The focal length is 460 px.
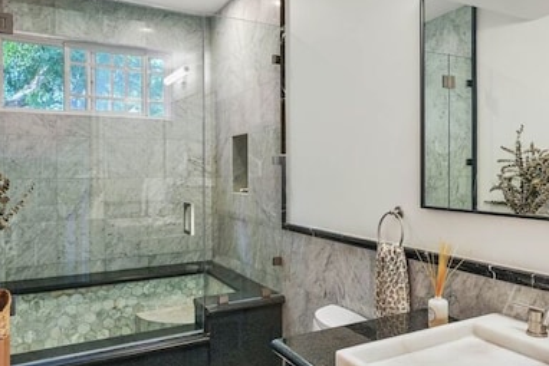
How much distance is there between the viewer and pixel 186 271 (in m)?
3.24

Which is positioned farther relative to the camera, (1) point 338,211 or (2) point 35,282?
(2) point 35,282

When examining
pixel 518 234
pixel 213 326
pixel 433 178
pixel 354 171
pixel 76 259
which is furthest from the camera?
pixel 76 259

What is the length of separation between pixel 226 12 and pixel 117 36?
3.40 ft

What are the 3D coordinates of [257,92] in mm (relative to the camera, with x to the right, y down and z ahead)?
(-97, -610, 3161)

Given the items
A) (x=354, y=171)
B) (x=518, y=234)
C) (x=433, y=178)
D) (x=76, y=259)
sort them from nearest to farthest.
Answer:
(x=518, y=234) < (x=433, y=178) < (x=354, y=171) < (x=76, y=259)

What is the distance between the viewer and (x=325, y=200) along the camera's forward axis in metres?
2.48

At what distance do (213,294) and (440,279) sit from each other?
164 centimetres

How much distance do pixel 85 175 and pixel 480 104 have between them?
254 centimetres

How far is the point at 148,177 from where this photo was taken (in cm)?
328

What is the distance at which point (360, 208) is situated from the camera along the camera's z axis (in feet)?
7.24

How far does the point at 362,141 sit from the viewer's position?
2180 millimetres

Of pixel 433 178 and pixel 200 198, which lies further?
pixel 200 198

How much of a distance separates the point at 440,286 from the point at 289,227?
132 centimetres

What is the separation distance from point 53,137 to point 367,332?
242 cm

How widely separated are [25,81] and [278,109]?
58.6 inches

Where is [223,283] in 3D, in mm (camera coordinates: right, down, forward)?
(-304, 632, 3011)

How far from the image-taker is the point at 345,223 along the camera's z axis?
2307mm

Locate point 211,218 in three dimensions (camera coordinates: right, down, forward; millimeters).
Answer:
(-400, 239, 3207)

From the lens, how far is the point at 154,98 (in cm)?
330

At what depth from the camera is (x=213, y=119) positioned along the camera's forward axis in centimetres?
331

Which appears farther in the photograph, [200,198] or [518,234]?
[200,198]

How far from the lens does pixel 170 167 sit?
3.29m
